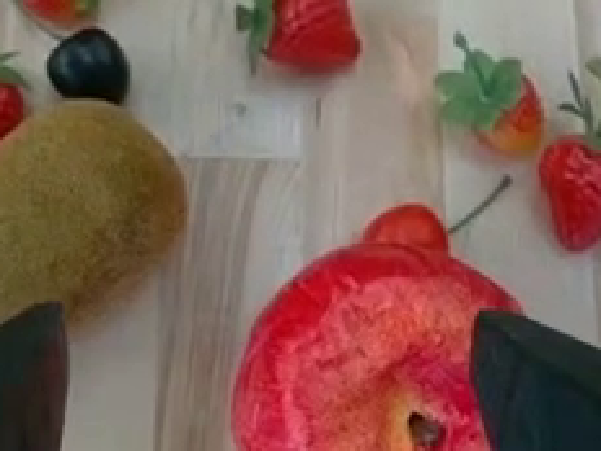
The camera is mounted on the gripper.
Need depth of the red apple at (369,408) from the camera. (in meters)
0.188

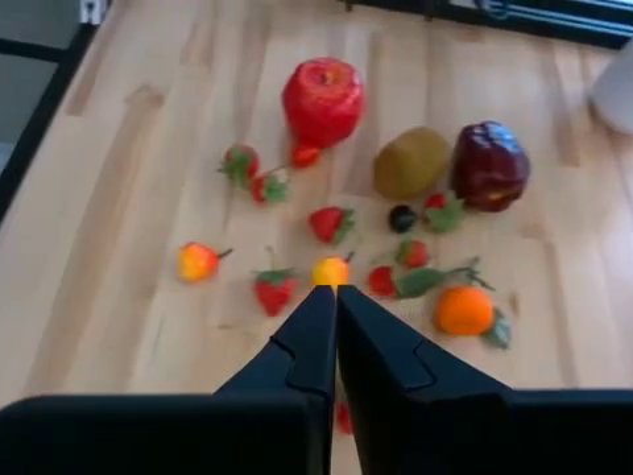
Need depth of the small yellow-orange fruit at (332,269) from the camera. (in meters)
0.343

